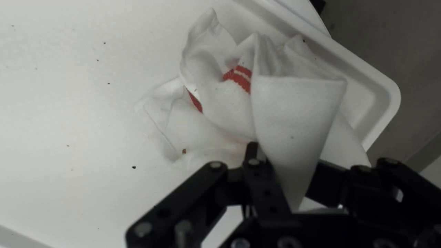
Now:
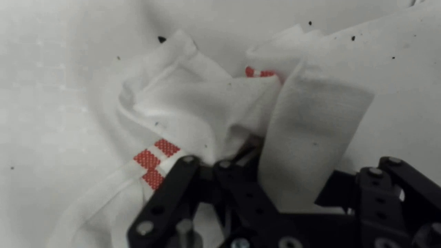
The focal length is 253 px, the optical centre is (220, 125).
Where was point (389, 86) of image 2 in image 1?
hidden
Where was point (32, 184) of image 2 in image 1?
[106, 234]
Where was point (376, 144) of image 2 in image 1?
hidden
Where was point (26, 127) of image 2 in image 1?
[96, 215]
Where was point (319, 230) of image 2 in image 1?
on the gripper
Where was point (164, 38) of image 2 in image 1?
[134, 166]
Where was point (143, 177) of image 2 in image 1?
hidden
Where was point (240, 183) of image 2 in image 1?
on the gripper
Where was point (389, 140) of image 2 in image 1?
hidden
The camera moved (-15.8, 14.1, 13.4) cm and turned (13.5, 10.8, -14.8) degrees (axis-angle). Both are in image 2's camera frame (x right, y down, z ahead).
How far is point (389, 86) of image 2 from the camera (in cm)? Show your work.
Same point in image 1: hidden, so can't triangulate
Depth by eye ≈ 18.2 cm
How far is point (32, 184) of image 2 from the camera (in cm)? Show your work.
Same point in image 1: (106, 234)
Lens distortion: small
With the camera's turn undone = (106, 234) rotated by (-13.5, -10.8, 14.8) degrees = (-21, 284)
Disparity in y = 284 - 184 = 100 px
Pixels from centre = 284 - 125 = 159 px
Depth = (focal length × move down - pixels from centre × move ahead) / disparity = (253 × 14.1 - 159 × 13.4) / 100 = (3567.3 - 2130.6) / 100 = 1436.7 / 100 = 14.4 cm
